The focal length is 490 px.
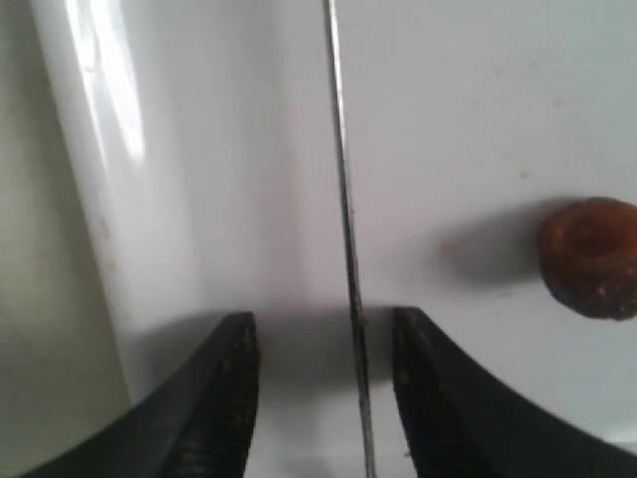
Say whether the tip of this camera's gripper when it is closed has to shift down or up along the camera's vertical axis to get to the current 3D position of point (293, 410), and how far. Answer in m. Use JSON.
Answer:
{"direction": "down", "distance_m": 0.019}

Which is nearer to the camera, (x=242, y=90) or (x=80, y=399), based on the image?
(x=242, y=90)

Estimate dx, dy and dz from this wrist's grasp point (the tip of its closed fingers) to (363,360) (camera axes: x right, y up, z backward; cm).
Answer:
(1.0, -0.4, -0.4)

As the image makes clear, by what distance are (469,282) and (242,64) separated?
0.231 ft

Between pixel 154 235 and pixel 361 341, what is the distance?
5.6 centimetres

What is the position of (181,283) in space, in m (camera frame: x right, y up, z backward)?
(-0.032, -0.016, -0.116)

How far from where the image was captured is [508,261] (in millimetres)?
113

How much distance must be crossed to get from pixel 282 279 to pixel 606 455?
7.2 cm

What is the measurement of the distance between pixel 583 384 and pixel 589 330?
0.016m

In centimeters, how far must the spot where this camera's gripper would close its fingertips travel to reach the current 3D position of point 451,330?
3.2

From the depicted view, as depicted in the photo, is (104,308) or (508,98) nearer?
(508,98)

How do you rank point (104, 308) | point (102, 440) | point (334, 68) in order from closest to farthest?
point (102, 440), point (334, 68), point (104, 308)

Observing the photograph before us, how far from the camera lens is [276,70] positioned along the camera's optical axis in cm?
10.0

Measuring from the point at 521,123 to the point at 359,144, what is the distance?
1.32 inches

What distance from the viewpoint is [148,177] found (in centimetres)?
10.6

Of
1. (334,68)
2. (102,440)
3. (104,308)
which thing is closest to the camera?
(102,440)

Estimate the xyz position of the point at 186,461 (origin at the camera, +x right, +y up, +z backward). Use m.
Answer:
(-0.017, -0.032, -0.065)

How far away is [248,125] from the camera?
10.4cm

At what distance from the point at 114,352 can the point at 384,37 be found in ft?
0.327

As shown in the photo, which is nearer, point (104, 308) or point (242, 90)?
point (242, 90)

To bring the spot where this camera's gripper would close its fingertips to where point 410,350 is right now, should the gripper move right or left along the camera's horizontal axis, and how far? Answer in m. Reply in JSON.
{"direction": "right", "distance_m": 0.017}

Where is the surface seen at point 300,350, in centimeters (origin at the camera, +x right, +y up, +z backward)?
(-0.4, -3.3, -12.3)

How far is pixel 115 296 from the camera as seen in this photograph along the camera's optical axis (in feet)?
0.368

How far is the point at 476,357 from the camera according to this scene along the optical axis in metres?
0.122

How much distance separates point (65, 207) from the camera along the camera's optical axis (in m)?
0.113

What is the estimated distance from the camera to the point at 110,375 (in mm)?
129

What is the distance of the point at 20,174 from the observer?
11.0 centimetres
